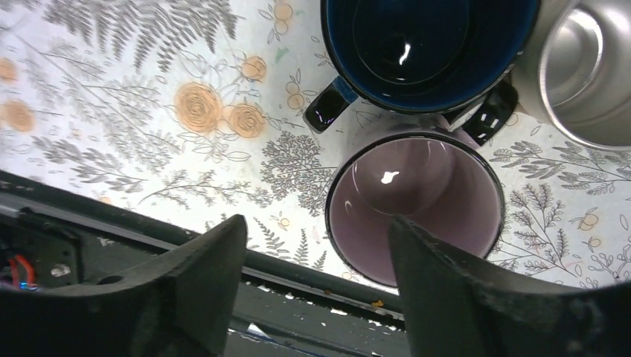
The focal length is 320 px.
**Question:** To tow the mauve cup closer to the centre of the photo, which side of it should the rope be tied to, left or right?
[a] left [b] right
**Answer:** a

**Question:** Would you disagree or agree with calling it a mistake to say the mauve cup is left of the gripper from the camera's view?
[a] agree [b] disagree
**Answer:** a

**Question:** Treating the picture as a map oriented with north at the top, which is further south: the navy mug or the mauve cup?
[a] the mauve cup [b] the navy mug
**Answer:** a

